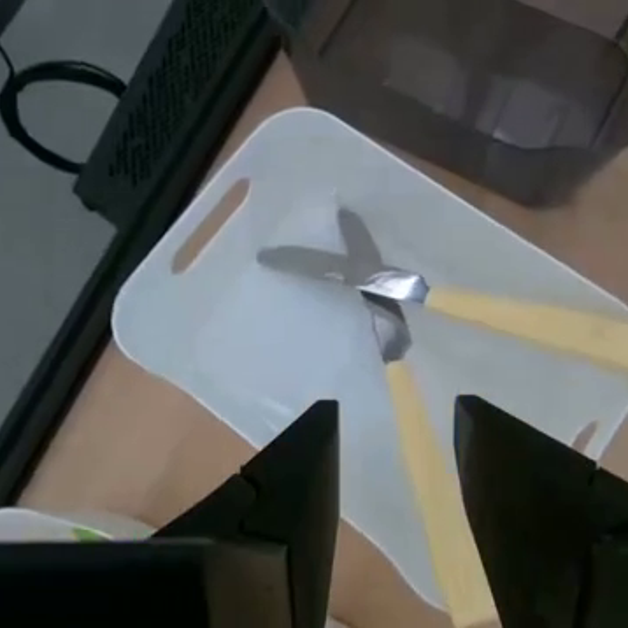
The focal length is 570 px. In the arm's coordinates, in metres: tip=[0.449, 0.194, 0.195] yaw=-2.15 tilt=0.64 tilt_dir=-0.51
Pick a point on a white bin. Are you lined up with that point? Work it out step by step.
White bin: pixel (211, 330)
Where the gripper would land if it went straight down: (380, 461)
Error right in the image ≈ -0.091 m
Error up in the image ≈ 0.070 m
Image right, in the arm's axes = (cos(yaw), sin(yaw)) = (cos(-2.15), sin(-2.15)) = (-0.547, -0.837)
Image up, in the arm's axes = (-sin(yaw), cos(yaw)) = (0.837, -0.547)
Move = error right · image right + error up · image up = -0.091 · (-0.547, -0.837) + 0.070 · (0.837, -0.547) = (0.108, 0.038) m
Target = tip + move = (0.449, 0.194) + (0.108, 0.038) = (0.557, 0.232) m
Distance to move = √(0.108² + 0.038²) = 0.114 m
Lined up (within 0.02 m)? 0.114 ≥ 0.02, so no
